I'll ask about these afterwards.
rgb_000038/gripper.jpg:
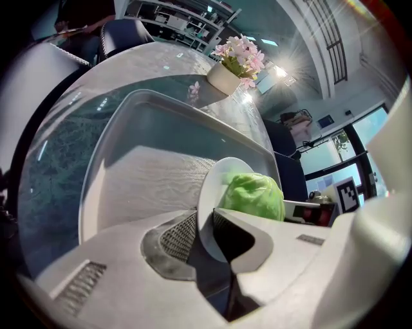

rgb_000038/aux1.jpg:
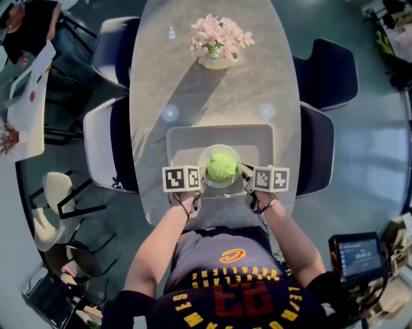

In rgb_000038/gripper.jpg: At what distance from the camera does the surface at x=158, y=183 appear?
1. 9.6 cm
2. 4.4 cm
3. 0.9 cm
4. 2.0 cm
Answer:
1.
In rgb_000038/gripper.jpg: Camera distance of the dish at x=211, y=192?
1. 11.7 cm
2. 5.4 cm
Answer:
1.
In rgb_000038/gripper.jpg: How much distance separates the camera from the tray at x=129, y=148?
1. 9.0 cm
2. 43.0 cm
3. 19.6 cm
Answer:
1.
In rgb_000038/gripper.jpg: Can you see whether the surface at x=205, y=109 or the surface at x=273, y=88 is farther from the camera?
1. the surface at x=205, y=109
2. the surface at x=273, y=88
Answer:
2.
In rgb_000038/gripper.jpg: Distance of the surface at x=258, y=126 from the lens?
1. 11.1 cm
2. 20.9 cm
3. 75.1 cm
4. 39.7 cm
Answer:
4.
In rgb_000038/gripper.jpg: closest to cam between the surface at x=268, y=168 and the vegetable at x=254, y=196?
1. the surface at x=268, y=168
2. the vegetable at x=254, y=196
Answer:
2.
